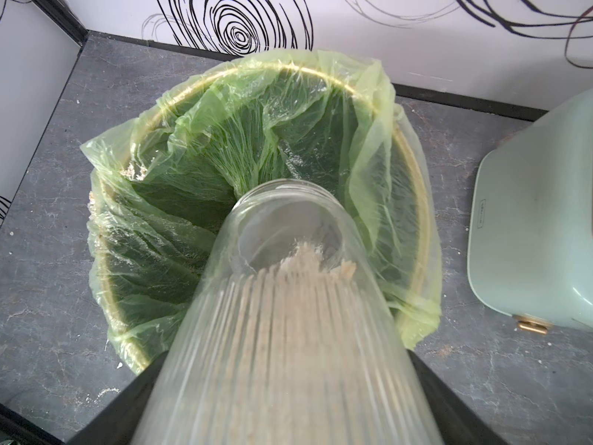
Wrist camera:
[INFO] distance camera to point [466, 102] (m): 0.448
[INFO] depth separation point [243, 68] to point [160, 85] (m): 0.330
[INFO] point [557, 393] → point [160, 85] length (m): 0.817
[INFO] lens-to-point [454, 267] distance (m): 0.393
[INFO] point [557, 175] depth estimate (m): 0.256
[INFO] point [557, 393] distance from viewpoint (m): 0.352
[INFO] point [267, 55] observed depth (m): 0.178
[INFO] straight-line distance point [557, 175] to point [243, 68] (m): 0.313
